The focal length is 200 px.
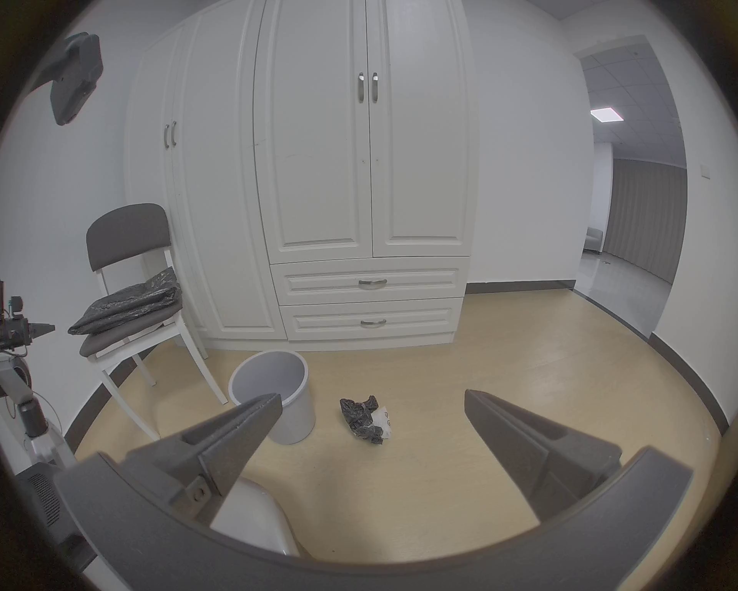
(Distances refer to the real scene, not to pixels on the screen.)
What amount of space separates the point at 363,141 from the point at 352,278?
489 mm

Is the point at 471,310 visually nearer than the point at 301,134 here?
No

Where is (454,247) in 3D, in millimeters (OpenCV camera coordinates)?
(338, -187, 725)

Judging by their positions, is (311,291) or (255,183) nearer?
(255,183)

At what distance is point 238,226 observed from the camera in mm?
643

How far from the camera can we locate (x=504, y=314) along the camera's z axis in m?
1.150

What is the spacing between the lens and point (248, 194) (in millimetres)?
597

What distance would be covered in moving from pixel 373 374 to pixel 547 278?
1.785 metres

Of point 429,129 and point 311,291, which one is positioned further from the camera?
point 311,291

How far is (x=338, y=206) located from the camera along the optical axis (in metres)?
0.643

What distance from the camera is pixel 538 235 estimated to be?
1238mm

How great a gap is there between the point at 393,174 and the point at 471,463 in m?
0.939

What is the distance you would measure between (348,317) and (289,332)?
28.5cm

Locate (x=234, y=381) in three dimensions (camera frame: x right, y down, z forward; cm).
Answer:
(-37.4, 23.8, 46.2)

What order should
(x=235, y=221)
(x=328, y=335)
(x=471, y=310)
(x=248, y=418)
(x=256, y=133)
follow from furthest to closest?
1. (x=471, y=310)
2. (x=328, y=335)
3. (x=235, y=221)
4. (x=256, y=133)
5. (x=248, y=418)

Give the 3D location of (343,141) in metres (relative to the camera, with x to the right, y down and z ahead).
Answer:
(-0.080, -0.502, 0.546)

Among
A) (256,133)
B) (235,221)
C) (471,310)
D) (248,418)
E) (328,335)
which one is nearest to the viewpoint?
(248,418)

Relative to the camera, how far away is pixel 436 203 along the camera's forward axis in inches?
25.57

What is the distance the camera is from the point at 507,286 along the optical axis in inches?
56.33

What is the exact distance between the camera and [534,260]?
133.6 centimetres

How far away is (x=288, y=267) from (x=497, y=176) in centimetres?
139.4

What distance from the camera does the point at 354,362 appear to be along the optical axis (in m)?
0.863

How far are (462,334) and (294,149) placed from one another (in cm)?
112.6
